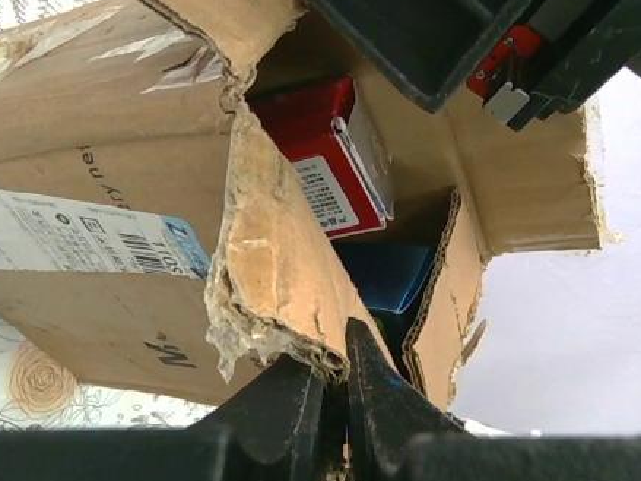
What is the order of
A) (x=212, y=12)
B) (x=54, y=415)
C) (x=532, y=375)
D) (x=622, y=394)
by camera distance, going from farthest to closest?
(x=532, y=375) > (x=622, y=394) > (x=54, y=415) > (x=212, y=12)

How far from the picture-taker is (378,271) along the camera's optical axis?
0.23 meters

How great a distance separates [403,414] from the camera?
8.4 cm

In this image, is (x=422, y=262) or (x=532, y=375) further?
(x=532, y=375)

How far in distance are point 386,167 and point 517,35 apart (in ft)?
0.38

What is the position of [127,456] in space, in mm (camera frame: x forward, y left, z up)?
(33, 11, -12)

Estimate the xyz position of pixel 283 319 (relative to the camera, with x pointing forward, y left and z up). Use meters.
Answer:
(0.103, 0.007, -0.014)

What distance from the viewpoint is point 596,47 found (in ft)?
0.37

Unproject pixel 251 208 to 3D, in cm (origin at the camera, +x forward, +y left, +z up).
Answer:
(11.1, 1.3, 0.6)

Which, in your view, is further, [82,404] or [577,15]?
[82,404]

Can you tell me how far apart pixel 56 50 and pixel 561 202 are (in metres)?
0.19

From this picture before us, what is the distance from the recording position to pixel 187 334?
20.0 centimetres

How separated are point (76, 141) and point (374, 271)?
12.4cm

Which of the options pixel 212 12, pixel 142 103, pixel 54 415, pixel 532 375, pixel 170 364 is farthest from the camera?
pixel 532 375

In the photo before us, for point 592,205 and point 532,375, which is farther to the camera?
point 532,375

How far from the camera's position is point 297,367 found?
106 mm

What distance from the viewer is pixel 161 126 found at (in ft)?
0.43

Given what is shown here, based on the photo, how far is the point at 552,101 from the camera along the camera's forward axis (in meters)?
0.12

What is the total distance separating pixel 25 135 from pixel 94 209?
0.03 metres

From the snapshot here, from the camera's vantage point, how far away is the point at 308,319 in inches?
4.31

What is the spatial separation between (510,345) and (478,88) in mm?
639

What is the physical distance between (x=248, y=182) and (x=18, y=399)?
251mm

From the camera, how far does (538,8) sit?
120 mm
